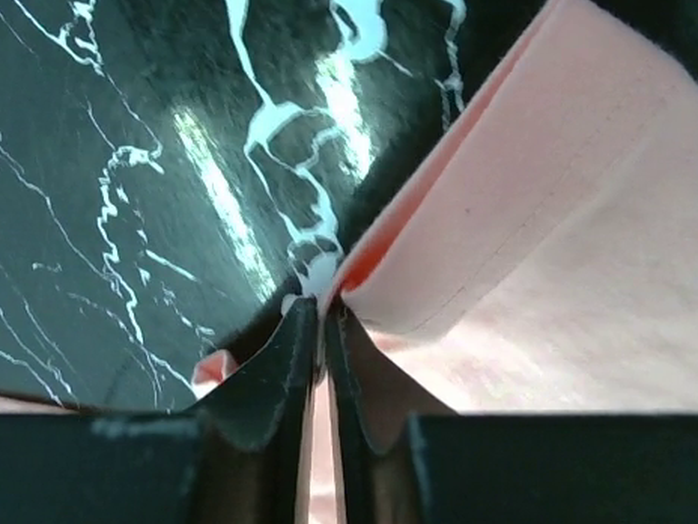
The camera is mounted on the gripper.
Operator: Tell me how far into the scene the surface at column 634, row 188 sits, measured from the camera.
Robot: 12.1cm
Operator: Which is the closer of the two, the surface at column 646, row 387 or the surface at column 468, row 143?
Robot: the surface at column 468, row 143
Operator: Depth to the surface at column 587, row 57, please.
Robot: 11.0cm
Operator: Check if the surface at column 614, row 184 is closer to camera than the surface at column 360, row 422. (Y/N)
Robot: N
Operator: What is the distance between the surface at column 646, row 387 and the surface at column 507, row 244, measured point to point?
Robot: 5.3cm
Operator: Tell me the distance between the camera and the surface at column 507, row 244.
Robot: 13.8cm
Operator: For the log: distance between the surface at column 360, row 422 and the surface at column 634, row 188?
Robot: 8.1cm
